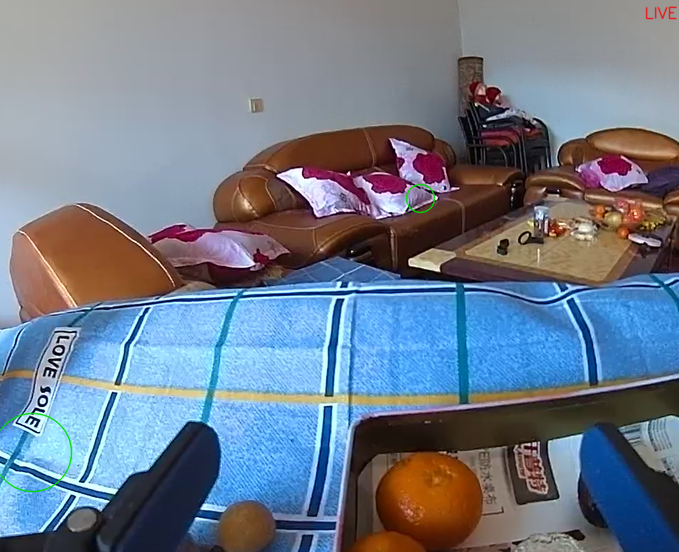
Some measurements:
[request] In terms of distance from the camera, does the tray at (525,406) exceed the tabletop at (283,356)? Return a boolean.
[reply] False
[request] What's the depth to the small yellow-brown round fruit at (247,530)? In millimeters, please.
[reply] 171 millimeters
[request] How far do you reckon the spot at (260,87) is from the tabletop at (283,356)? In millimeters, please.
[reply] 2628 millimeters
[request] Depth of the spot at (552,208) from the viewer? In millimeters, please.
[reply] 1922 millimeters
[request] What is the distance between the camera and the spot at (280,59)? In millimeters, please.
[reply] 2605 millimeters
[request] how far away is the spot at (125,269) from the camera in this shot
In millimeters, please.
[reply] 959 millimeters
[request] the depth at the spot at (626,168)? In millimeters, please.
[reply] 2652 millimeters
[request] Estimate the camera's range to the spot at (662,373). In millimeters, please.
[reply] 208 millimeters
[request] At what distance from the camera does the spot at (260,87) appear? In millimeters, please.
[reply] 2541 millimeters
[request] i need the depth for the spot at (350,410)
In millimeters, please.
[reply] 242 millimeters
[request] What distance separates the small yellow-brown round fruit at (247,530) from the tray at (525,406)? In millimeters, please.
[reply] 143 millimeters
